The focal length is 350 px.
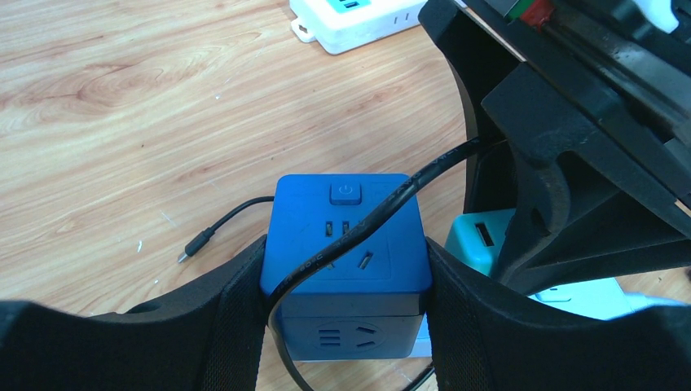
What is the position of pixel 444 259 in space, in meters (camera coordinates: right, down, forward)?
(0.031, 0.020, 0.116)

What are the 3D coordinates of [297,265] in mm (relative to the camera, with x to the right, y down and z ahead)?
(-19, 23, 121)

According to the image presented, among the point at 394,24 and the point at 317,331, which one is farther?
the point at 394,24

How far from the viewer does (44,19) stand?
29.8cm

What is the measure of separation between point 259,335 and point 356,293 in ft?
0.122

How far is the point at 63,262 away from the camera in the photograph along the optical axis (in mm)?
205

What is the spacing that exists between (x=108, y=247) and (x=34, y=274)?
0.040 m

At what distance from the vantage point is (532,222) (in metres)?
0.104

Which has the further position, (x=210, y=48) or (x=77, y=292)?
(x=210, y=48)

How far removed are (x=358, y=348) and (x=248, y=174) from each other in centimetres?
15.2

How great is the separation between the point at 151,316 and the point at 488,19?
0.096m

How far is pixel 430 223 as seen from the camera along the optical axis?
0.777 feet

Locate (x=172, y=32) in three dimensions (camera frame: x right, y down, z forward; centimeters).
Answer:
(-15.6, -14.5, 30.3)

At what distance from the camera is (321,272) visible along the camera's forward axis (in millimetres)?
118

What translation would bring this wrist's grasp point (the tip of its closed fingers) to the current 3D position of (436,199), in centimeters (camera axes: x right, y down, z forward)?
(6.0, -1.8, 9.7)

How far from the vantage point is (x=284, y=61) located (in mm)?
297

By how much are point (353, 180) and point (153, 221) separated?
0.148 meters

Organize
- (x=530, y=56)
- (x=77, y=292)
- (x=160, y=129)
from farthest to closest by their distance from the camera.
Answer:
(x=160, y=129) → (x=77, y=292) → (x=530, y=56)

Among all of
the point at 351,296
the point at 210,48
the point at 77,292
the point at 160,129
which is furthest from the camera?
the point at 210,48

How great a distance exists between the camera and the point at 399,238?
13.0 centimetres

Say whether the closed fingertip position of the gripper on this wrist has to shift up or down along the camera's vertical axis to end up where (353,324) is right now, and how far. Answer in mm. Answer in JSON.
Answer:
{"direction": "down", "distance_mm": 26}

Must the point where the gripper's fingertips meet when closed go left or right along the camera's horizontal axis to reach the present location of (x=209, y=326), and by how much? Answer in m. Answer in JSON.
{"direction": "left", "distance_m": 0.031}

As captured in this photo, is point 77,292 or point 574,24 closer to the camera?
point 574,24

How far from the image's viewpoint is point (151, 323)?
57mm

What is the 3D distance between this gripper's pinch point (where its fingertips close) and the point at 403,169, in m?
0.119

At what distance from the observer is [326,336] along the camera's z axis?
129mm

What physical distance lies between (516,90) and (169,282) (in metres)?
0.207
